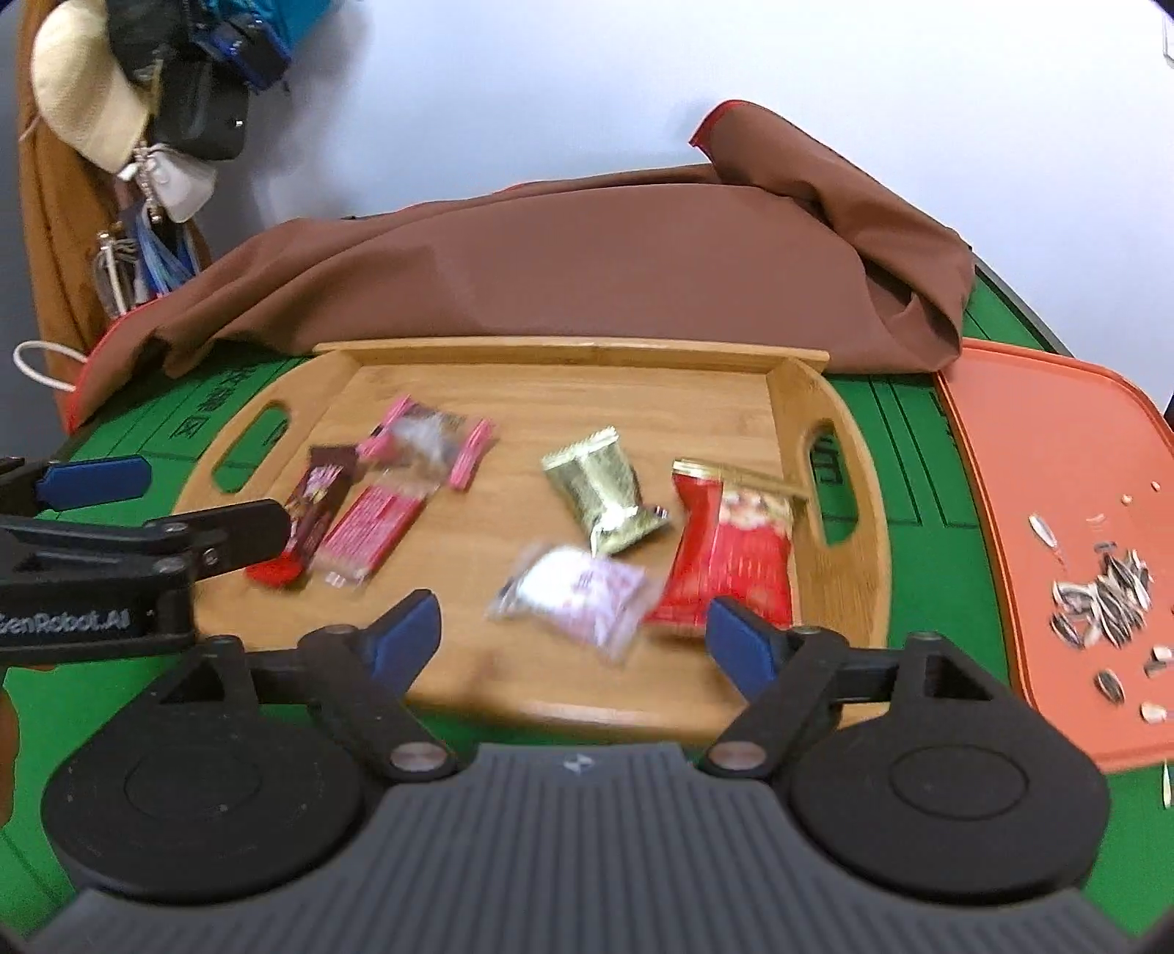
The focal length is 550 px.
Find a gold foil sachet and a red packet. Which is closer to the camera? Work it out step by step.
Gold foil sachet: at (593, 475), depth ≈ 26.8 cm
Red packet: at (735, 548), depth ≈ 20.1 cm
Comparison: 20.1 < 26.8
Closer: red packet
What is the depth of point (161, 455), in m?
0.35
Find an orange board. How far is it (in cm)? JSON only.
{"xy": [1017, 405], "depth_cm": 31.4}
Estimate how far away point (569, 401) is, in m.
0.34
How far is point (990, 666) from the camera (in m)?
0.19
